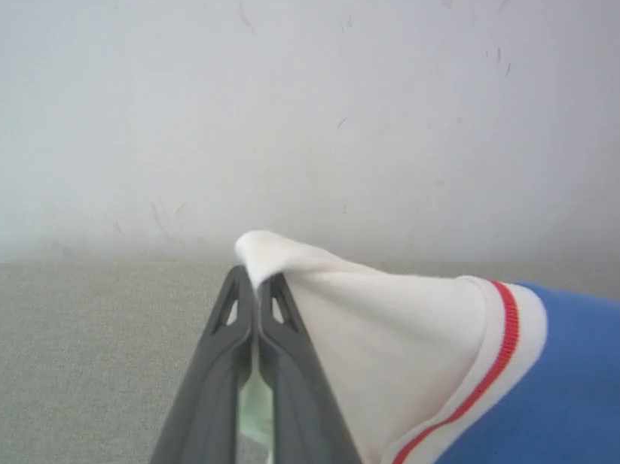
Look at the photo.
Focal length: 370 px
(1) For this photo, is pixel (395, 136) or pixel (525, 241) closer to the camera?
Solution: pixel (395, 136)
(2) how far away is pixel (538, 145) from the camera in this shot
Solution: 505 mm
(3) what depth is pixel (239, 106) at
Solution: 422 mm
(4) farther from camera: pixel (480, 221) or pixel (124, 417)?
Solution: pixel (480, 221)
